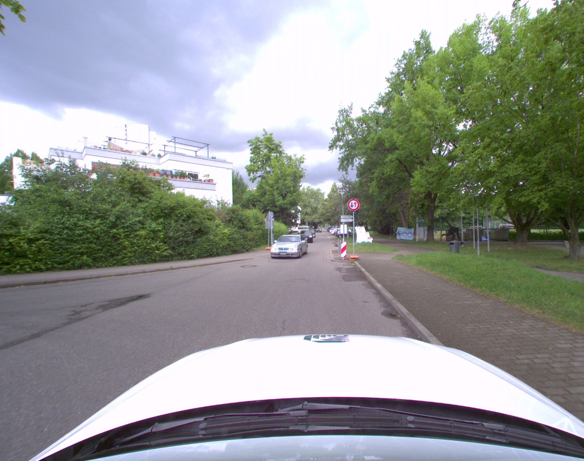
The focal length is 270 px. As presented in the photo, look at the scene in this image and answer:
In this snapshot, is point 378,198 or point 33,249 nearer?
point 33,249

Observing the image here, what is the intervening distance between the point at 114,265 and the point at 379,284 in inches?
419

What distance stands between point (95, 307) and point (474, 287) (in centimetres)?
805

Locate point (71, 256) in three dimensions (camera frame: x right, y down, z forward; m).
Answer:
(-7.97, 0.95, 11.02)

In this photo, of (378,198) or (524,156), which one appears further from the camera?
(378,198)

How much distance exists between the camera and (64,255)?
36.0ft

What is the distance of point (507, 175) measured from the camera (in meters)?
12.6

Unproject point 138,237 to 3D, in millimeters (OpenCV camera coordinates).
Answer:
(-6458, 289, 12552)

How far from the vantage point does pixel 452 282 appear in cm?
646

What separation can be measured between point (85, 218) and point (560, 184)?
22.1m

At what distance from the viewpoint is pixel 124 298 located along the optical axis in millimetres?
6911

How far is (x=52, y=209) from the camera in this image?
11.0 m

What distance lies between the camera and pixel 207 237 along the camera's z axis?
15.9m

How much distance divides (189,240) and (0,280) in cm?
650

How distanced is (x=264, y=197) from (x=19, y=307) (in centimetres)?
3127

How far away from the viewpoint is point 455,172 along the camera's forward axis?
14.4 metres

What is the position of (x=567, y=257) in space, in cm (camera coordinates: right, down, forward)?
(1490, 146, 1317)

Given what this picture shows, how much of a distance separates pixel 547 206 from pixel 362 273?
9749 mm

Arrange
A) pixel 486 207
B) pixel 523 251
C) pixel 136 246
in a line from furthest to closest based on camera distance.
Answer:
pixel 523 251, pixel 486 207, pixel 136 246

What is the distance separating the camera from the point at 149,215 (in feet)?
43.4

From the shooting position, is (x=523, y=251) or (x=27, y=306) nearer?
(x=27, y=306)

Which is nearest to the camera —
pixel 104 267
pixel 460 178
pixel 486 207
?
pixel 104 267

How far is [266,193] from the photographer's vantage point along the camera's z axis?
37.5 meters
